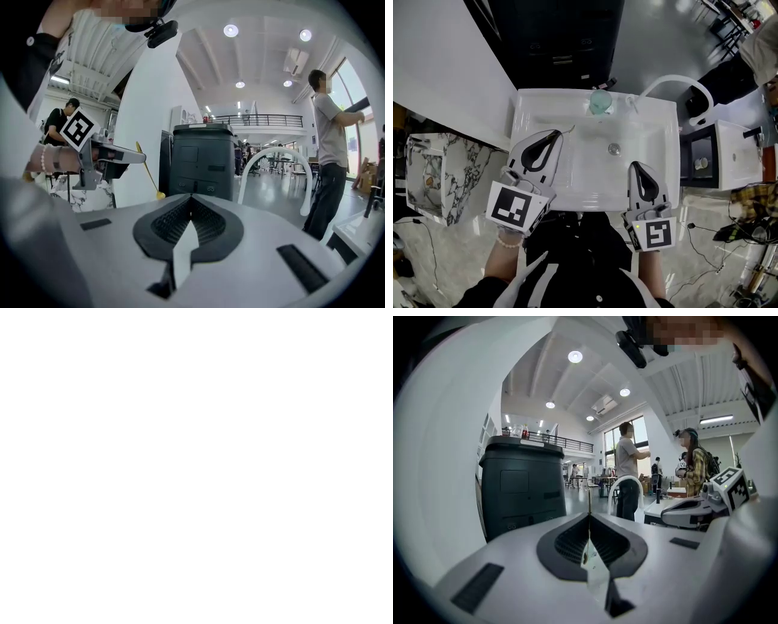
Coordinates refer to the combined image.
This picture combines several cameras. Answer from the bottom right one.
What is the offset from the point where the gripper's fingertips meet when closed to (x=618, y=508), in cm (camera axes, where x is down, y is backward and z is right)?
(51.6, -110.0, 45.1)

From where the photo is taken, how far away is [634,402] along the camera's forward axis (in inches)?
153.22

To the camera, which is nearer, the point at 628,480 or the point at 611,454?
the point at 628,480

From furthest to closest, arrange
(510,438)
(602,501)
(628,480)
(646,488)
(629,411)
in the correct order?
1. (629,411)
2. (646,488)
3. (602,501)
4. (628,480)
5. (510,438)

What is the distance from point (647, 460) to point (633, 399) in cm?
341.0

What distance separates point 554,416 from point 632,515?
20.461ft

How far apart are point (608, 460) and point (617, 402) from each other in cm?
369.4

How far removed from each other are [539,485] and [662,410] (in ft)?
9.907

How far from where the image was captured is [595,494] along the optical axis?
3772 millimetres

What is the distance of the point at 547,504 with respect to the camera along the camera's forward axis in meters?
0.516

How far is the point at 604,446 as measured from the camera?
20.558 feet

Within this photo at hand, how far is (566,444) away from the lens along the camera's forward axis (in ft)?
18.654

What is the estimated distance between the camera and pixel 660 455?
137.27 inches

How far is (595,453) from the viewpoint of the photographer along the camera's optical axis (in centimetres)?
667.8

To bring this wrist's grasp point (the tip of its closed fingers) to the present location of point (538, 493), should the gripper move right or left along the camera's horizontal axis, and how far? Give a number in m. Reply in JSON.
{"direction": "left", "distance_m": 0.292}

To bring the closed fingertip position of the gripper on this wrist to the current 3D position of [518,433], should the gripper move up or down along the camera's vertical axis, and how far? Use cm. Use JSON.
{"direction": "up", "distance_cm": 24.0}

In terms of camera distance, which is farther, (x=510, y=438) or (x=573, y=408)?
(x=573, y=408)

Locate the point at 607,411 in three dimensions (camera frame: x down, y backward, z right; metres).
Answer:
(-3.748, -5.323, 1.379)

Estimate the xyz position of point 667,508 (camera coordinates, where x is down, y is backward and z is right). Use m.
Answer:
(0.089, -0.155, 0.181)

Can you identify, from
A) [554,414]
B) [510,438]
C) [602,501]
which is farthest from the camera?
[554,414]

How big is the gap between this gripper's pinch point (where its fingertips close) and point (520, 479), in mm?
483

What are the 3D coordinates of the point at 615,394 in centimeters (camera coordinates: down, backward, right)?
(-393.4, -393.0, 153.3)

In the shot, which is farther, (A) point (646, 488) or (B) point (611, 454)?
(B) point (611, 454)

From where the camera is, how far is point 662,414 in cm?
181.7

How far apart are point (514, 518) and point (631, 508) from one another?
117.9cm

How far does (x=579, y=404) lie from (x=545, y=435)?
2785 millimetres

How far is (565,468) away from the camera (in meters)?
5.834
